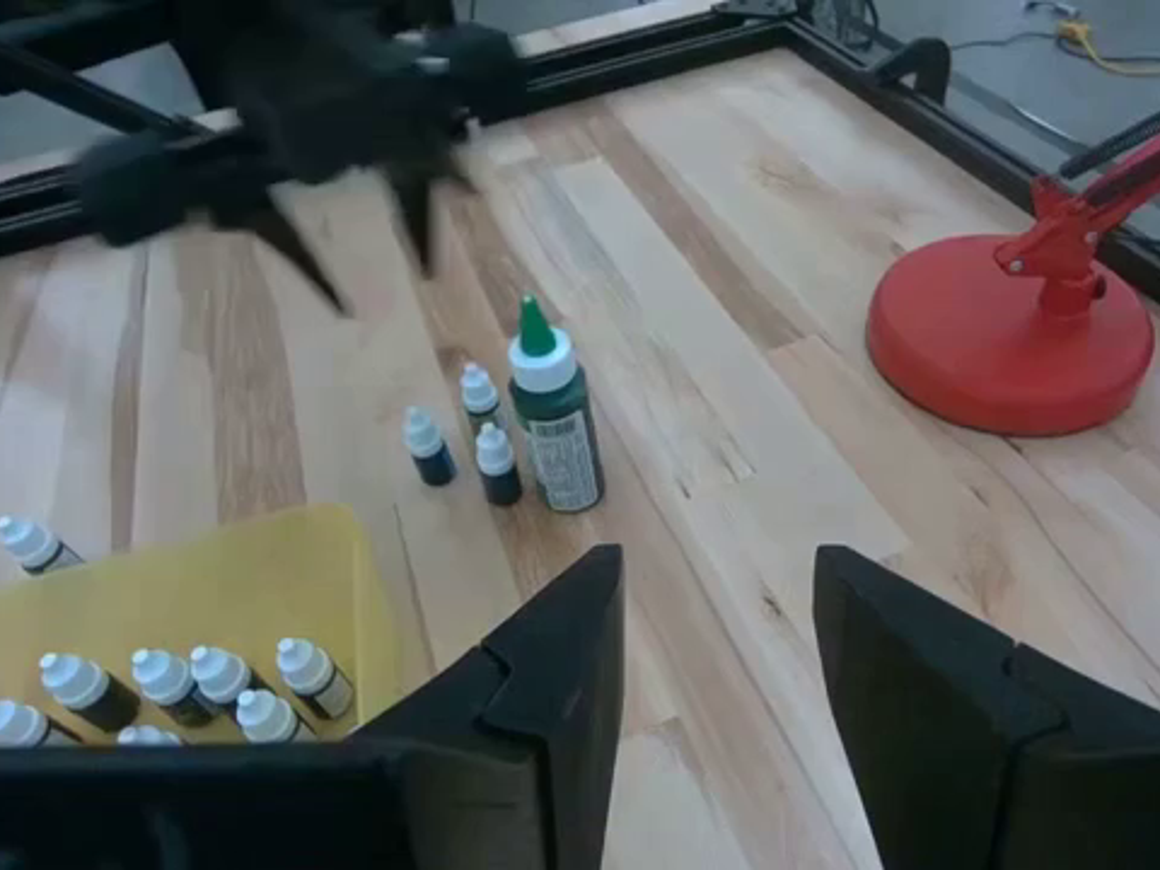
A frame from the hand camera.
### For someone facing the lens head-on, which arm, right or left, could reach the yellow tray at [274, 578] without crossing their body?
Right

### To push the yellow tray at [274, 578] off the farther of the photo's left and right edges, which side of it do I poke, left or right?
Left

